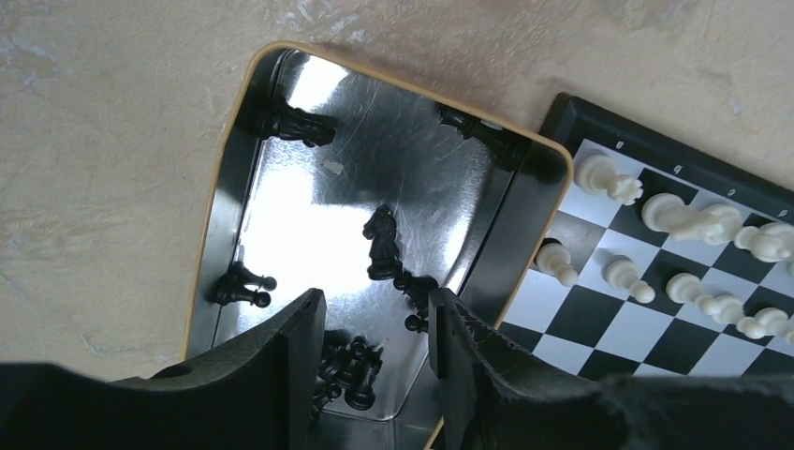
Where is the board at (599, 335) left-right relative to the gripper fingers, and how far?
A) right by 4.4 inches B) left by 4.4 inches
A
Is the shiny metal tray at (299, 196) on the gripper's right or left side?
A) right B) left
B
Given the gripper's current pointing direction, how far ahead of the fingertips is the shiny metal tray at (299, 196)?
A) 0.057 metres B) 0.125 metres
A
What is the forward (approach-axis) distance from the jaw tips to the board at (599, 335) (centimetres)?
2.0 centimetres
